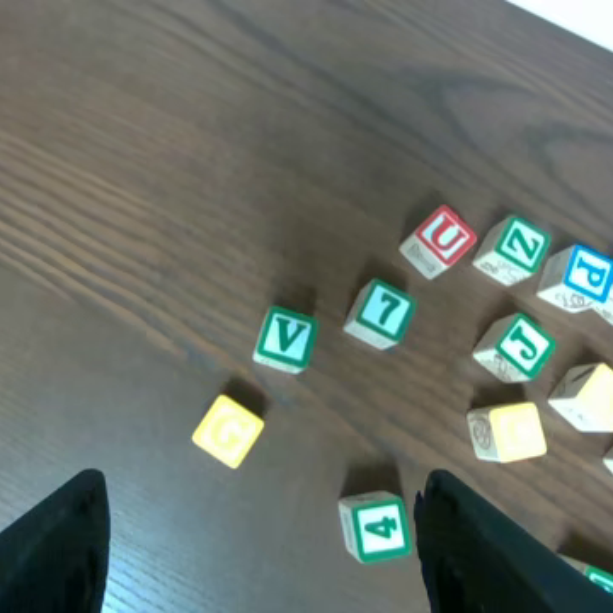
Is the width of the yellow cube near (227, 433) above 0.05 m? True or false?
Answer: False
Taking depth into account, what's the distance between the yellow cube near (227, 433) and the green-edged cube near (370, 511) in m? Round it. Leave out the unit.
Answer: 0.09
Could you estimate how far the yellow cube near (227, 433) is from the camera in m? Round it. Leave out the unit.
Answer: 0.30
